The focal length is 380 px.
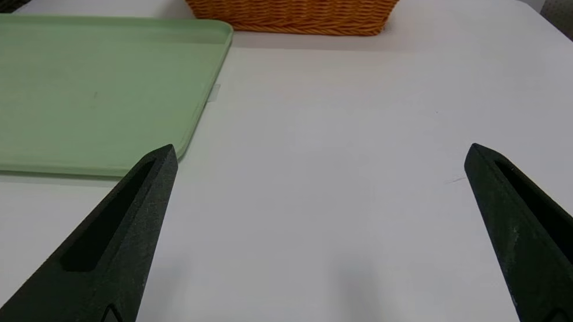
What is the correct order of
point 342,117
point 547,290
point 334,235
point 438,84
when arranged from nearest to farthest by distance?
point 547,290
point 334,235
point 342,117
point 438,84

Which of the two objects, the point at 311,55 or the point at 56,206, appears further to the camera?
the point at 311,55

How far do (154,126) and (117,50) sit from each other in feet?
0.528

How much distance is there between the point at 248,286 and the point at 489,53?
0.378 metres

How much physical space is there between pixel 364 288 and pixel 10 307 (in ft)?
0.558

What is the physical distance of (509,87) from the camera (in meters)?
0.365

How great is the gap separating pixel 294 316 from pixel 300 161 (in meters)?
0.120

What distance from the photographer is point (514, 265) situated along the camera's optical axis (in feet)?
0.291

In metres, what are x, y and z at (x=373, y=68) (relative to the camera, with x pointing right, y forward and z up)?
(0.089, 0.391, 0.095)

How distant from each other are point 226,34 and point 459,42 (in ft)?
0.884

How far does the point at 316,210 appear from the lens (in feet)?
0.801

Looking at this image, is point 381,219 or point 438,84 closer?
point 381,219

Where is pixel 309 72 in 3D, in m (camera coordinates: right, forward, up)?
(0.023, 0.385, 0.089)

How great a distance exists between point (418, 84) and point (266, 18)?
0.192 meters

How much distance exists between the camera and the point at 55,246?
8.76 inches

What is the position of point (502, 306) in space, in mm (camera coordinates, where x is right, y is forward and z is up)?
(112, 193, -76)

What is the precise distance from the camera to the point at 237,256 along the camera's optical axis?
21.7cm

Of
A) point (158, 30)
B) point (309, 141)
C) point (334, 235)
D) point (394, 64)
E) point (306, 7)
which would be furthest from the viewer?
point (158, 30)

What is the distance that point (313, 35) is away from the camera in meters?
0.451

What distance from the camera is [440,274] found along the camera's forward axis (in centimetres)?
20.8

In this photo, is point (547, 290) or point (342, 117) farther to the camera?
point (342, 117)

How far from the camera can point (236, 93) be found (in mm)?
353

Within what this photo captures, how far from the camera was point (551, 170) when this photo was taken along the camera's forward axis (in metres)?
0.274
